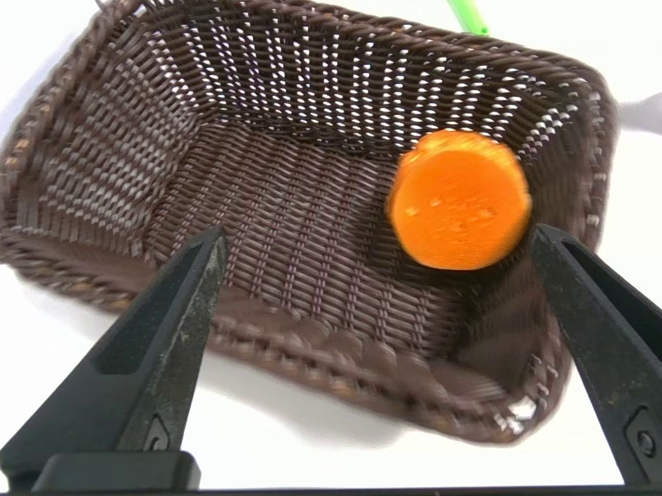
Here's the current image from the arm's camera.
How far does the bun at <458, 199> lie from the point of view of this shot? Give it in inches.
9.7 inches.

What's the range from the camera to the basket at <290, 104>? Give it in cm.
31.7 centimetres.

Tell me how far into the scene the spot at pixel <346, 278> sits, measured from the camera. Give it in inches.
11.7 inches.

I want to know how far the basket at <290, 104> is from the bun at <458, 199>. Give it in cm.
14.4 centimetres.

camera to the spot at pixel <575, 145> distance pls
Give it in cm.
22.9 centimetres.

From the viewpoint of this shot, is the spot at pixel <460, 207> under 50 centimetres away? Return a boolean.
True

